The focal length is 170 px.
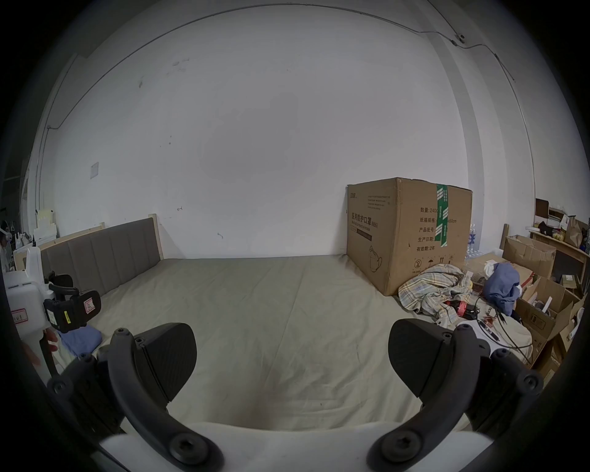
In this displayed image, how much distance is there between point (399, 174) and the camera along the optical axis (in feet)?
3.735

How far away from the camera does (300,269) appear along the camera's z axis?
100.6 cm

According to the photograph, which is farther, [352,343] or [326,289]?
[326,289]

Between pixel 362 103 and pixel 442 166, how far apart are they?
2.981 ft

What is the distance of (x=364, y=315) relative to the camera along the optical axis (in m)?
0.557

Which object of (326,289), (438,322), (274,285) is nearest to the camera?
(438,322)

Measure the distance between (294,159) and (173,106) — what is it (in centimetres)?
116.3

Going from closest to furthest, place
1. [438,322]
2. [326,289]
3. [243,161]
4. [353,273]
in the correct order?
[438,322] → [326,289] → [353,273] → [243,161]

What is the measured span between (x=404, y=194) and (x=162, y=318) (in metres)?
1.053

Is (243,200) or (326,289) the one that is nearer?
(326,289)

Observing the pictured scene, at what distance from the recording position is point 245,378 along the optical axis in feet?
1.062

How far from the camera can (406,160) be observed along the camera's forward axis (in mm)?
1110

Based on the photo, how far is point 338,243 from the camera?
1250mm

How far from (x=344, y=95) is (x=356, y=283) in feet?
4.247

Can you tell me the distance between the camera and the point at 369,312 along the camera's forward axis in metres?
0.570

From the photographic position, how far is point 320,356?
0.398 m

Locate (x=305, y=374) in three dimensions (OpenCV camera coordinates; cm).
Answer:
(2.6, 34.0, 34.2)

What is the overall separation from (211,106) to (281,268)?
1.291 m

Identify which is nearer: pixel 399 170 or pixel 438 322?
pixel 438 322

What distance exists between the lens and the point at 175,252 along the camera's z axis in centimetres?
121.8

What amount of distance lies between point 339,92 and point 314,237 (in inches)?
43.92

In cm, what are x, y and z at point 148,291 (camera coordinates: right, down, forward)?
(-76.2, 28.8, 67.0)

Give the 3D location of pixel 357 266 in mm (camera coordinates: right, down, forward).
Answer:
(387, 186, 1025)
